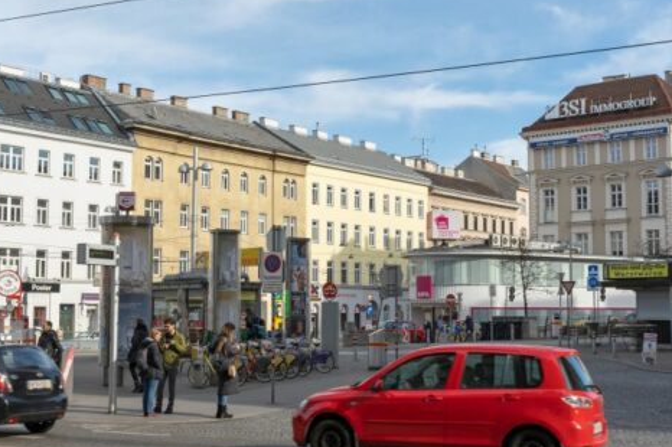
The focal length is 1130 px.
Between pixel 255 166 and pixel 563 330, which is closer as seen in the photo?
pixel 563 330

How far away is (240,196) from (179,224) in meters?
6.00

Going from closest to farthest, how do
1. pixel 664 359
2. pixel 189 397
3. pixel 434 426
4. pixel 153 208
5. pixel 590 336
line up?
pixel 434 426, pixel 189 397, pixel 664 359, pixel 590 336, pixel 153 208

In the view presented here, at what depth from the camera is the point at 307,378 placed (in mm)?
33049

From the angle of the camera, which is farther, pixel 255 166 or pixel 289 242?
pixel 255 166

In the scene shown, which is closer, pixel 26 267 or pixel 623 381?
pixel 623 381

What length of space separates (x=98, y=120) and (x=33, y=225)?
8485mm

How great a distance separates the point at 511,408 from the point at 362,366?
2571 centimetres

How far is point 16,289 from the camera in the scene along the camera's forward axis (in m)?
28.4

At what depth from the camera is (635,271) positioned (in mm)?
50444

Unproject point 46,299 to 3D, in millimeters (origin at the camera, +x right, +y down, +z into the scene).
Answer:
(-16235, 4250, 63555)

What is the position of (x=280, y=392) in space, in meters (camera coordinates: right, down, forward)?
(-1.36, 4.14, 27.76)

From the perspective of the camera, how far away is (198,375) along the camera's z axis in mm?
28786

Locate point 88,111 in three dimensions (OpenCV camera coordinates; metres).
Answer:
(-15.26, -6.90, 69.75)

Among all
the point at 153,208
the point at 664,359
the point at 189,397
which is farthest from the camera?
the point at 153,208

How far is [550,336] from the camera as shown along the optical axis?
69562 mm

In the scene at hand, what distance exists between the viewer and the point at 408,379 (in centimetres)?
1382

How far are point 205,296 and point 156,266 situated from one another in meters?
34.0

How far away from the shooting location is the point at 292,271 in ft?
143

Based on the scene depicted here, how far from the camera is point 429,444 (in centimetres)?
1356

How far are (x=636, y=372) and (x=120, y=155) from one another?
42867mm

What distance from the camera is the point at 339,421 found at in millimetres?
14139

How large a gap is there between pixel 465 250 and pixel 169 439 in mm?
60277
